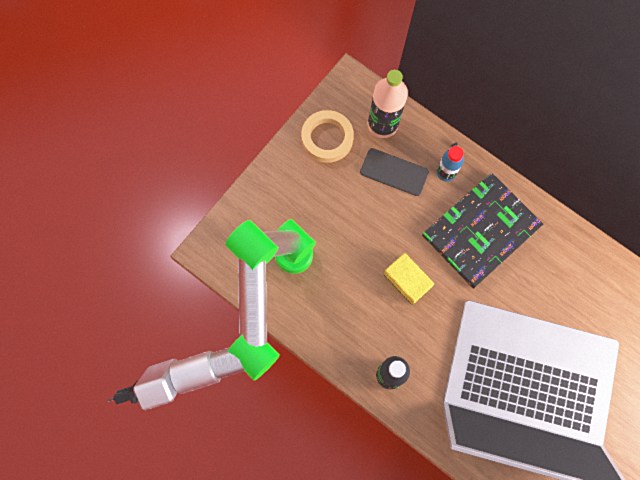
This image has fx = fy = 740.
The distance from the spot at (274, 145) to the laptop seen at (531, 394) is 0.8 meters.
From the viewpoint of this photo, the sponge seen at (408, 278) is 1.5 meters away.
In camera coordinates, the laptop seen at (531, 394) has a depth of 1.5 meters.
